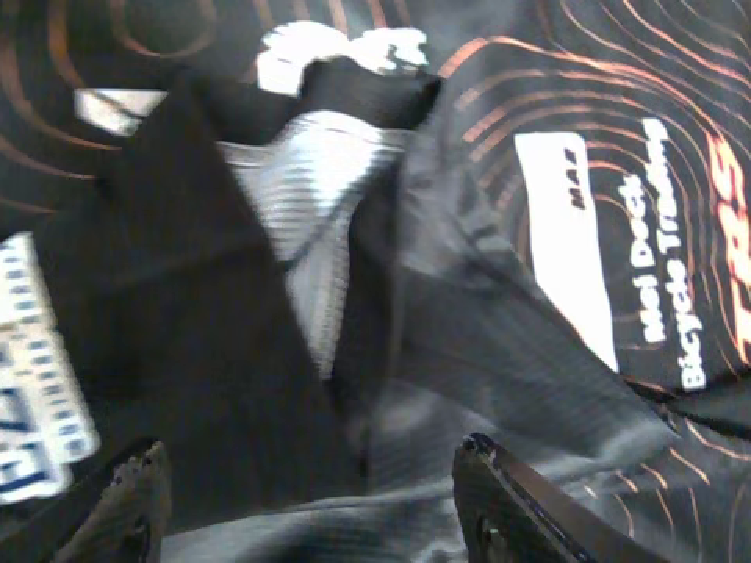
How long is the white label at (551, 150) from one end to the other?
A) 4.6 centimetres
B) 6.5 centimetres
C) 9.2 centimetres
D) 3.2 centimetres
B
